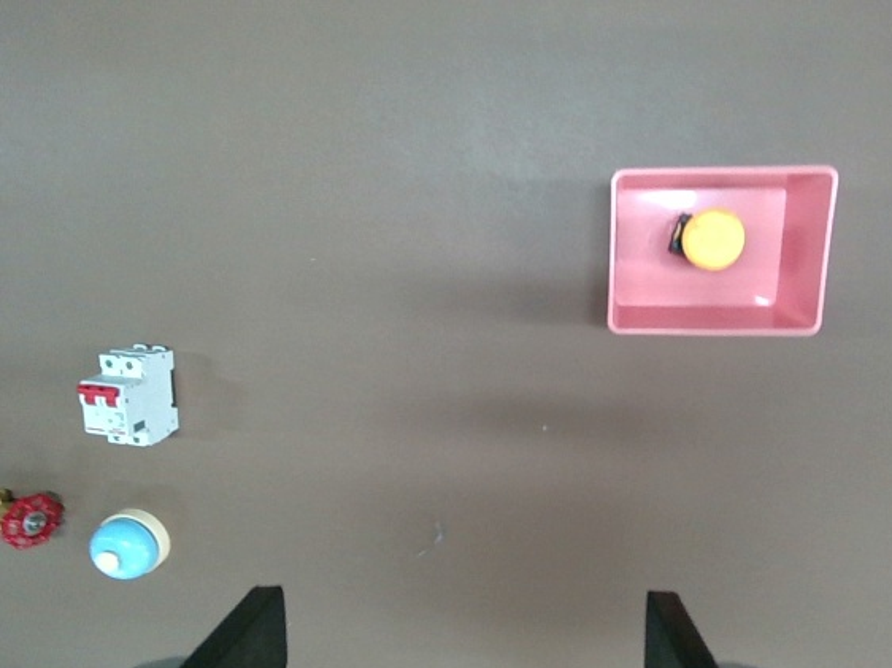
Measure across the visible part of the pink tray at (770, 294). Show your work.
Physical size ~ 15.2 cm
Edge pixels: (611, 250), (827, 250)
Size in pixels = 827 - 611 = 216 px
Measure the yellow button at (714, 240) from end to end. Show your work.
Physical size ~ 3.9 cm
Edge pixels: (681, 240), (743, 240)
Size in pixels = 743 - 681 = 62 px
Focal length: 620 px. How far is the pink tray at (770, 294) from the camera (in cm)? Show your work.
Distance = focal length * physical size / size in pixels = 620 * 15.2 / 216 = 43.6 cm
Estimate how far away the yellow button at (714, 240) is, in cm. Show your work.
Distance = focal length * physical size / size in pixels = 620 * 3.9 / 62 = 39.0 cm
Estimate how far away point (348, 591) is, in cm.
58.6
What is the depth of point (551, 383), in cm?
51.7
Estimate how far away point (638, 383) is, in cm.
51.1
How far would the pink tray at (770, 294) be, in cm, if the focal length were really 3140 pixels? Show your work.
Distance = focal length * physical size / size in pixels = 3140 * 15.2 / 216 = 221.0 cm
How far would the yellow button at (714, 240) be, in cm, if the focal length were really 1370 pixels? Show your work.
Distance = focal length * physical size / size in pixels = 1370 * 3.9 / 62 = 86.2 cm
